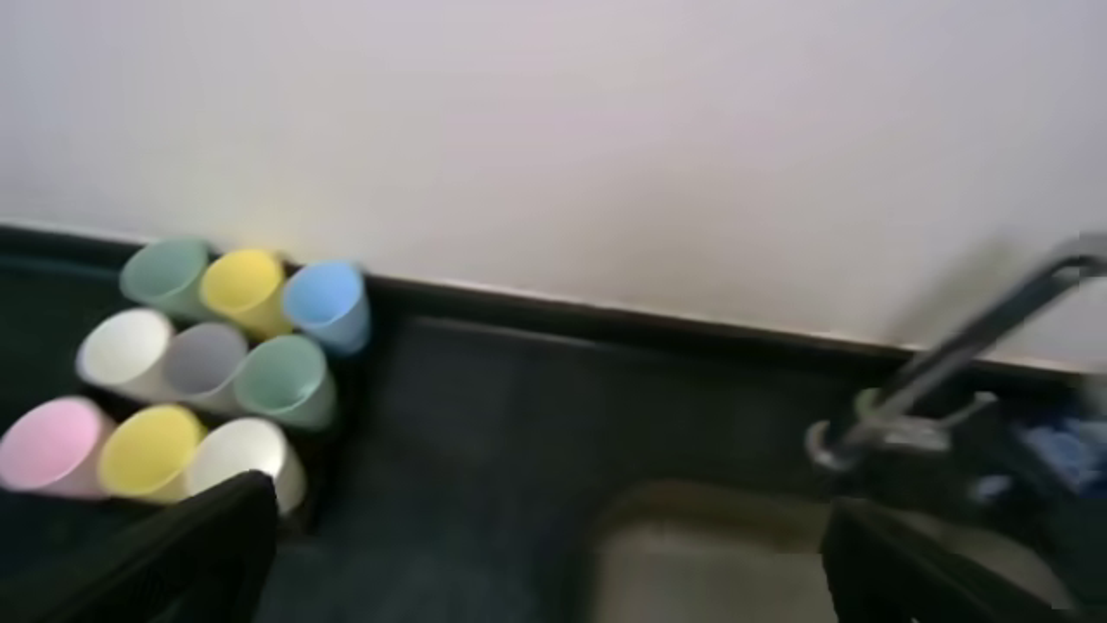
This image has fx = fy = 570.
(1) Starting at the faucet and applying the offset to the cups twice, on which side of the cups do you land, right or left?
Solution: left
(2) If the image is given a quarter turn counterclockwise, would the cups end up above or below the faucet?
Solution: below
